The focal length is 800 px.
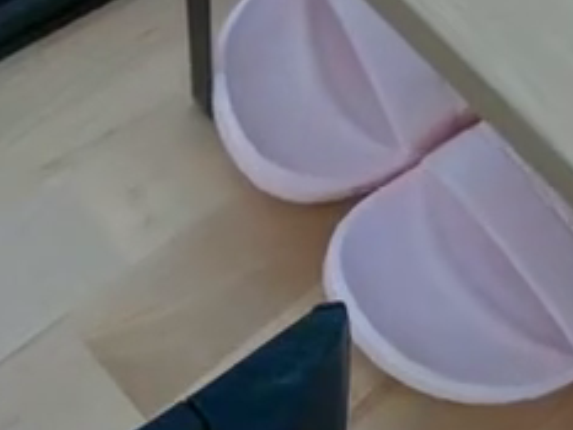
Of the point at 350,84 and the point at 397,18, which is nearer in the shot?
the point at 397,18

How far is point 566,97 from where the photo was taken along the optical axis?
15.2 centimetres

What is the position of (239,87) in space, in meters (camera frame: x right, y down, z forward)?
(-0.015, -0.044, 0.276)

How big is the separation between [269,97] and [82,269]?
0.092m

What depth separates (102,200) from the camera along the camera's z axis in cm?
30.9

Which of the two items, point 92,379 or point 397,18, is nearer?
point 397,18

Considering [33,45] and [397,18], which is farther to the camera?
[33,45]

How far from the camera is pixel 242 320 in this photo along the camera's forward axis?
29.5 centimetres

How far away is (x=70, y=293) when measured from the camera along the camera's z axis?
0.961 ft

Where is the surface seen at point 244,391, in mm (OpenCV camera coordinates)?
(-4, 18, 81)

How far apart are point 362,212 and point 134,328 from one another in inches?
3.55

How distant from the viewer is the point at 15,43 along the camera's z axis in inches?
12.97

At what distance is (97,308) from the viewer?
29.2 centimetres

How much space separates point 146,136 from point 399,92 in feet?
0.348

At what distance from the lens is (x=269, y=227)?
31.1cm

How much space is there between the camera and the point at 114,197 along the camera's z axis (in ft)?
1.018

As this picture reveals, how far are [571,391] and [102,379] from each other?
0.173 metres

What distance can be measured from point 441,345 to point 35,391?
0.447 ft

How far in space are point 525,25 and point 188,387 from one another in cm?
18.0

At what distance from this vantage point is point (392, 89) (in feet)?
0.895

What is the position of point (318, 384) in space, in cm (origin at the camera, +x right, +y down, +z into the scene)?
(0.4, 1.9, 8.9)
